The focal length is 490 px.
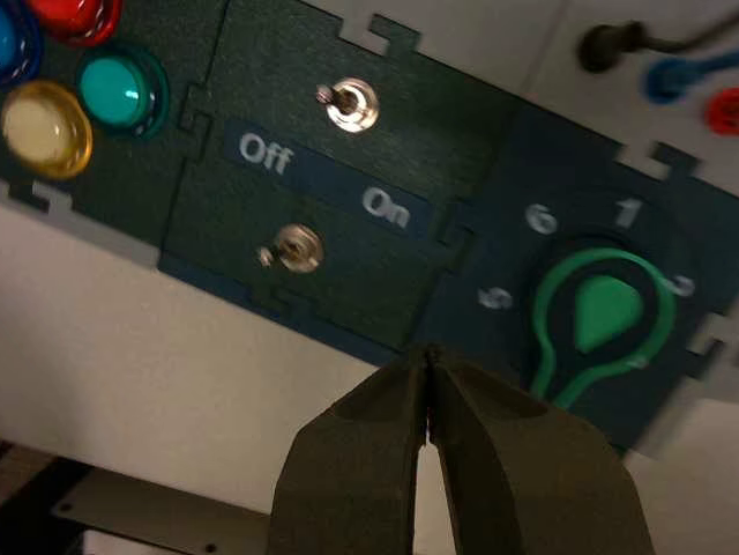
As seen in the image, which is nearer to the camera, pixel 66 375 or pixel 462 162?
pixel 462 162

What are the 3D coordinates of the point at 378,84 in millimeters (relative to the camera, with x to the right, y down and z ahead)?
(3, -64, 164)

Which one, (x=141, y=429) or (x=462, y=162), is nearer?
(x=462, y=162)

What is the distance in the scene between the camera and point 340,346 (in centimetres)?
19.4

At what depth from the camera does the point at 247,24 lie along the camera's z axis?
165 millimetres

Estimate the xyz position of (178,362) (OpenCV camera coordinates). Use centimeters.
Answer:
(-11.8, 5.3, 31.1)

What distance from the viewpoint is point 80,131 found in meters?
0.18

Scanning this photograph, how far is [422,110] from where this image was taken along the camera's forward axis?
16.4 cm

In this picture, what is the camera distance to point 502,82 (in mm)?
157

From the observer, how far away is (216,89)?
173mm

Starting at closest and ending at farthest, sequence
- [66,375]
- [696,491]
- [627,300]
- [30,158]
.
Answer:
[627,300], [30,158], [696,491], [66,375]

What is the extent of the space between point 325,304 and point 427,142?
71 mm

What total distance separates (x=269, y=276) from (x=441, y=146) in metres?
0.08

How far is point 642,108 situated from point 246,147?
13.4 cm

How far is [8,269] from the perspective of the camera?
1.017 ft

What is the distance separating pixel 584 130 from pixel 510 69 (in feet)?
0.10

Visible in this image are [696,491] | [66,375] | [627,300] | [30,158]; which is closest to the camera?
[627,300]

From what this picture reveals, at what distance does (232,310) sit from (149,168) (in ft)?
0.41

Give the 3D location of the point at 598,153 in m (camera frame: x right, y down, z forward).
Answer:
(0.076, -0.041, 0.158)

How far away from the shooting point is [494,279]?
17.6 cm

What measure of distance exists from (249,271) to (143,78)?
0.07 meters

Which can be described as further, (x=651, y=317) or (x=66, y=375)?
(x=66, y=375)

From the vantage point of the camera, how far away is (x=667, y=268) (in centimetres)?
16.6
